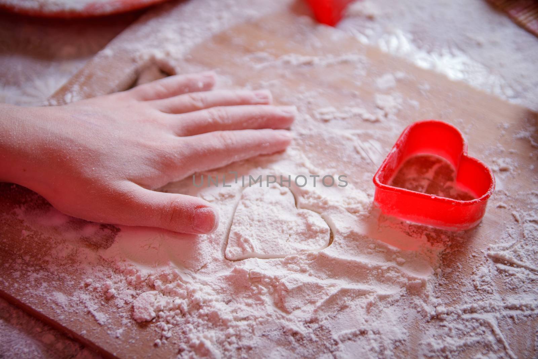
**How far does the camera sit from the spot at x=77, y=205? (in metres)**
It's roughly 0.280 metres from the lens.

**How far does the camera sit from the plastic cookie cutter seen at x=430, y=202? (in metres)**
It's roughly 0.273 metres from the lens.

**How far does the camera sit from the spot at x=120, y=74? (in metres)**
It's roughly 0.361 metres from the lens.

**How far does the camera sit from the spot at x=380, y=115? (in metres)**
It's roughly 0.336 metres from the lens.

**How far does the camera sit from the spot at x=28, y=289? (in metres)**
It's roughly 0.271 metres from the lens.

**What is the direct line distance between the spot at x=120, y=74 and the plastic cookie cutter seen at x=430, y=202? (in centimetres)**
approx 22.1 centimetres

